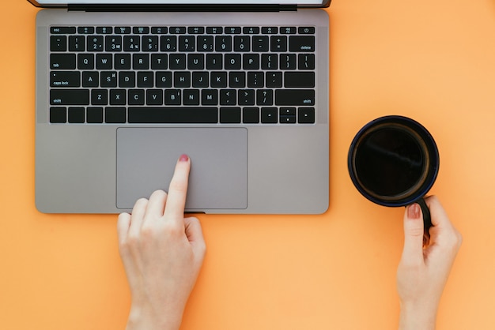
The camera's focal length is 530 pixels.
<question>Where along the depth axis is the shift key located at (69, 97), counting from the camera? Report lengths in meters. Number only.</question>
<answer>0.549</answer>
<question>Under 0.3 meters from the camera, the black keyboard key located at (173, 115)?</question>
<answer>no</answer>
